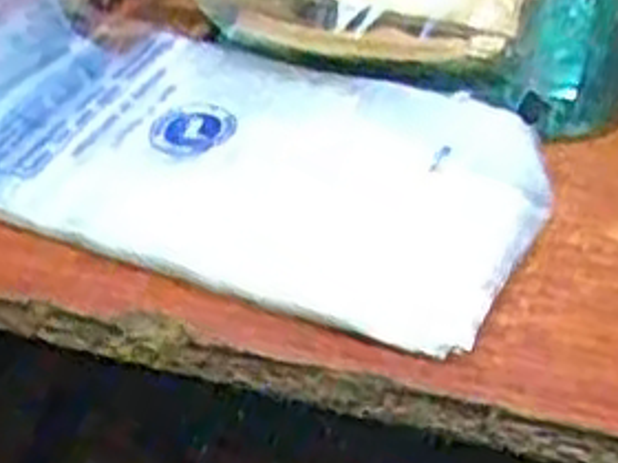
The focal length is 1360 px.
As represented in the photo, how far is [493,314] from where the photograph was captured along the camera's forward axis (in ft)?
1.29

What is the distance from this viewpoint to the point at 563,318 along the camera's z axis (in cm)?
39.2

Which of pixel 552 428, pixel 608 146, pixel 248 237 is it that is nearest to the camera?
pixel 552 428

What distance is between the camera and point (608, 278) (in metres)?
0.41

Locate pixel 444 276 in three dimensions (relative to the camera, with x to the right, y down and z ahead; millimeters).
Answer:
(39, 13, 393)

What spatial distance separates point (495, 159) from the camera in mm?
414

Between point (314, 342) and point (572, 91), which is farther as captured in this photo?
point (572, 91)

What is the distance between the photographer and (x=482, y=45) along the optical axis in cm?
44.0

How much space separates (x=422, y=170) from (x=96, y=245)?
4.00 inches

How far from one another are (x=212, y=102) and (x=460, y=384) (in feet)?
0.47

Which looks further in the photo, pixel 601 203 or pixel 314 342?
pixel 601 203

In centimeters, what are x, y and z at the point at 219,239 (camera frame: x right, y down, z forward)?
(-2.7, 0.2, 40.9)

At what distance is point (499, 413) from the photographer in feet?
1.20

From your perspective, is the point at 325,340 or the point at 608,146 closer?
the point at 325,340

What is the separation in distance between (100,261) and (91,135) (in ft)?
0.17

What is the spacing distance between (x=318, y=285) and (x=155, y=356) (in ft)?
0.17

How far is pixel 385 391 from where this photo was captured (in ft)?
1.24

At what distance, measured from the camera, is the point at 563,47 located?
47.2 cm

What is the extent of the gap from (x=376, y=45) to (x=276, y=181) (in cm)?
6.4

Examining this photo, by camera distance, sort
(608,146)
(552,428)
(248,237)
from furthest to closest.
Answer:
(608,146)
(248,237)
(552,428)

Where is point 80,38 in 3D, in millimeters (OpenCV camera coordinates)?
(-83, -71, 505)

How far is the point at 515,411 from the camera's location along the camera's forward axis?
0.36 metres
